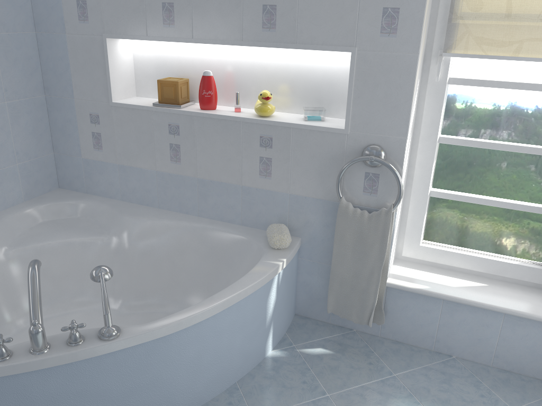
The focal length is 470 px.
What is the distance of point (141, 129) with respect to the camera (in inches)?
96.4

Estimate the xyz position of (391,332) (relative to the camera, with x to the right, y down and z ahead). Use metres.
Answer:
(0.58, 0.63, 2.28)

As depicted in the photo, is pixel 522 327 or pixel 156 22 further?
pixel 156 22

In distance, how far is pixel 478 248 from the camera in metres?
2.18

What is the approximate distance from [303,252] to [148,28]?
1.31 m

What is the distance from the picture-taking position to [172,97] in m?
2.35

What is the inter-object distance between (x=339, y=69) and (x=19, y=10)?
5.43 feet

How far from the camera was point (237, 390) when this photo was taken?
1953 millimetres

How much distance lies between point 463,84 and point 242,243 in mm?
1229

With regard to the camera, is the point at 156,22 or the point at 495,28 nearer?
the point at 495,28

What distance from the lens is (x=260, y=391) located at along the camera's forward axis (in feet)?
6.40

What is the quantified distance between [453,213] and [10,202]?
228cm

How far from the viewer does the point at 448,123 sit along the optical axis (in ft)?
6.72

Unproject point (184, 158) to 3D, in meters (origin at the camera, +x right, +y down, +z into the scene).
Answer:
(-0.44, -0.23, 2.40)

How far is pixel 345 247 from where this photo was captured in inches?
84.3

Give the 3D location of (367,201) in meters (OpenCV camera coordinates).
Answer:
(0.43, -0.01, 2.10)

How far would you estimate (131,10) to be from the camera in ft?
7.33

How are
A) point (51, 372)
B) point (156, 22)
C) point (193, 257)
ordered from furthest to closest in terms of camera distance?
point (193, 257), point (156, 22), point (51, 372)

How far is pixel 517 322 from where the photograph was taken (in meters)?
2.02

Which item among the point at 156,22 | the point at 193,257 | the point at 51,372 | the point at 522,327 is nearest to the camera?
the point at 51,372

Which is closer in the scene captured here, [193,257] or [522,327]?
[522,327]

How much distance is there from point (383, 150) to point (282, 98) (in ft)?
1.95

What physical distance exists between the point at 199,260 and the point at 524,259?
5.06 feet
